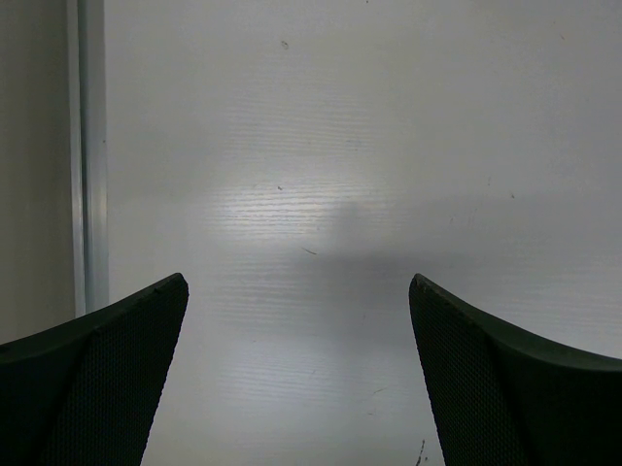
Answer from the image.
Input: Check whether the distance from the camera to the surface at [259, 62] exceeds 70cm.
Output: No.
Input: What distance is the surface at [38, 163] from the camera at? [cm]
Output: About 32.7cm.
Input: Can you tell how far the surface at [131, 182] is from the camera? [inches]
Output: About 12.6in.
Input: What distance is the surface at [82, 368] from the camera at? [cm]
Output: About 8.8cm.
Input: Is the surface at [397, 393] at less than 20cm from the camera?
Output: No.
